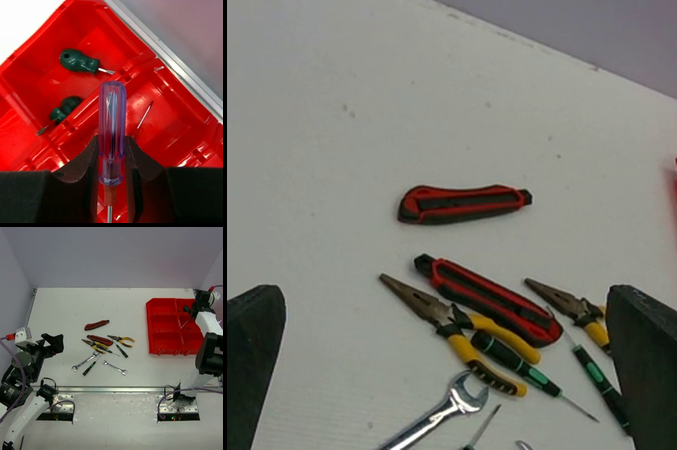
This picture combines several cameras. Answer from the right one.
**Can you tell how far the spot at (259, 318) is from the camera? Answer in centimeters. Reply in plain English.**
The range from the camera to the spot at (259, 318) is 13 cm.

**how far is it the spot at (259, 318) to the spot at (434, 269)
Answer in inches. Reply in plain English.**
As the crow flies, the spot at (259, 318) to the spot at (434, 269) is 14 in.

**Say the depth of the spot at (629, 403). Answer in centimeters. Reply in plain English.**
In this image, the depth of the spot at (629, 403) is roughly 13 cm.

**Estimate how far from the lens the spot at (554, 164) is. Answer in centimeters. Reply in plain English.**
From where the picture was taken, the spot at (554, 164) is about 65 cm away.

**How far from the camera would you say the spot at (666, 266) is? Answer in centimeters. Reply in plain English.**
The spot at (666, 266) appears at a camera distance of 64 cm.

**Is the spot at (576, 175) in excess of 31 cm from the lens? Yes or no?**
yes

